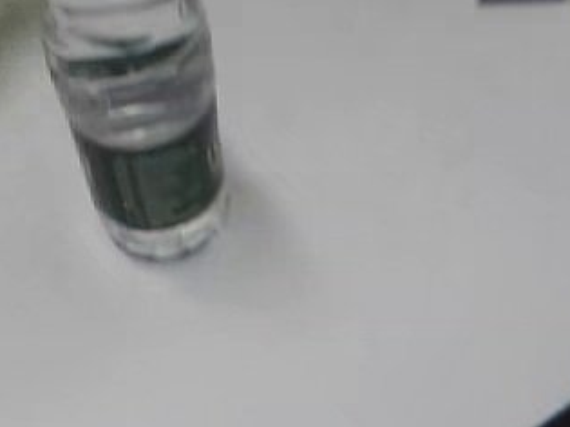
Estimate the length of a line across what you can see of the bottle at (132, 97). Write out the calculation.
True size ≈ 5.3 cm
Opposite edges: (64, 105), (214, 89)
Apparent size = √((214 - 64)² + (105 - 89)²) = 151 px
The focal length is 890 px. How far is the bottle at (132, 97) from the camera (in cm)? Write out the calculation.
Depth = focal length · true size / apparent size = 890 · 5.3 / 151 = 31.2 cm
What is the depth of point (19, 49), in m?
0.45
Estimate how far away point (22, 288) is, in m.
0.39
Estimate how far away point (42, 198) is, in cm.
40.8
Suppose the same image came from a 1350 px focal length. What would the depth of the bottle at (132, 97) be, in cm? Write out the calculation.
Depth = focal length · true size / apparent size = 1350 · 5.3 / 151 = 47.4 cm
